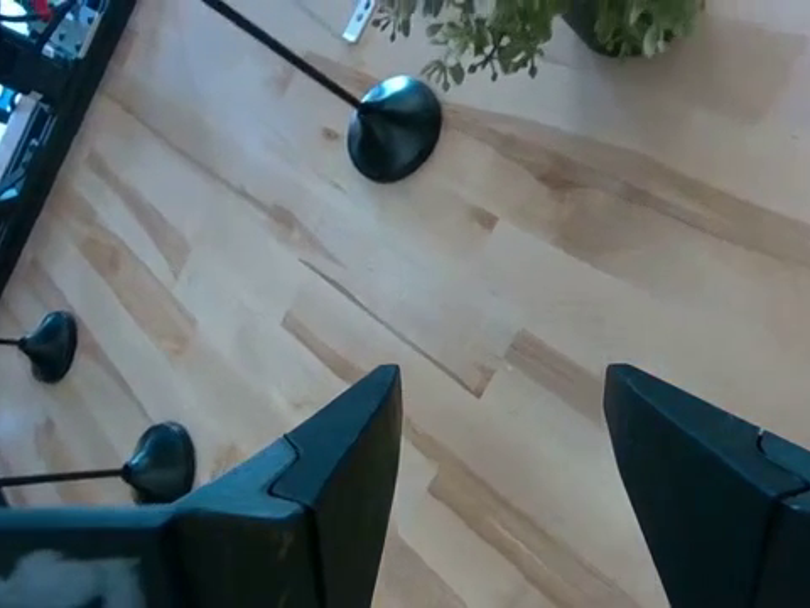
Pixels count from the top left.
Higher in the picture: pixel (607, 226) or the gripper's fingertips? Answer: Pixel (607, 226).
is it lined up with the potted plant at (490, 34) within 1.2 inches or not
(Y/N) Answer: N.
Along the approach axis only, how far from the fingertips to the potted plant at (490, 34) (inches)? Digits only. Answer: 3.9
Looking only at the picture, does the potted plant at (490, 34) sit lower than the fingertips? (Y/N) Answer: N.
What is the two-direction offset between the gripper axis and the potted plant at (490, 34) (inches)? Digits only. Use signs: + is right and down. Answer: [-0.1, -2.9]
